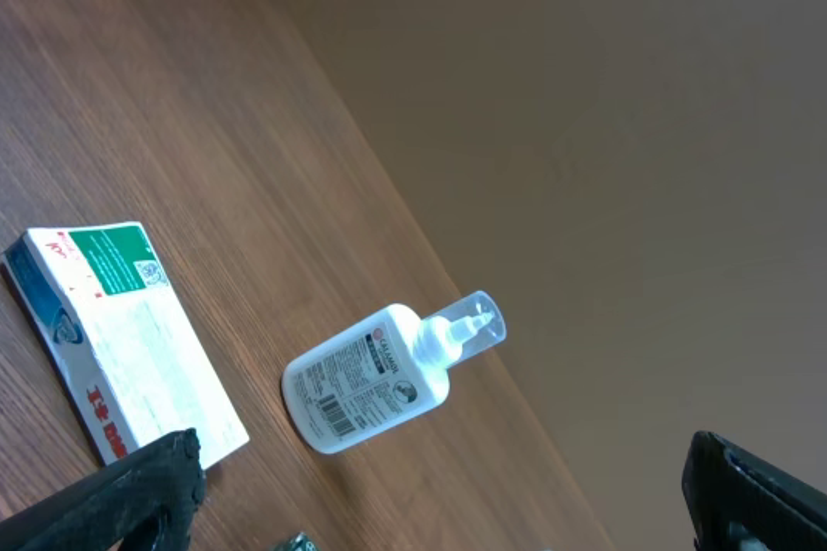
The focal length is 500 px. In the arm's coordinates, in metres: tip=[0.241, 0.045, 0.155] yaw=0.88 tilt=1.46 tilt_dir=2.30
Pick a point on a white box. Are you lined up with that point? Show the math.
White box: pixel (90, 277)
Spot straight below the gripper: below the image
Gap right in the image ≈ -0.052 m
Gap up in the image ≈ 0.111 m
Image right, in the arm's axes = (cos(yaw), sin(yaw)) = (cos(0.88), sin(0.88)) = (0.637, 0.771)
Image up, in the arm's axes = (-sin(yaw), cos(yaw)) = (-0.771, 0.637)
Move = gap right · image right + gap up · image up = -0.052 · (0.637, 0.771) + 0.111 · (-0.771, 0.637) = (-0.119, 0.031) m
New position = tip + move = (0.241, 0.045) + (-0.119, 0.031) = (0.122, 0.076) m
Length of the move = √((-0.119)² + 0.031²) = 0.123 m
Lined up (within 0.02 m)? 0.123 ≥ 0.02, so no
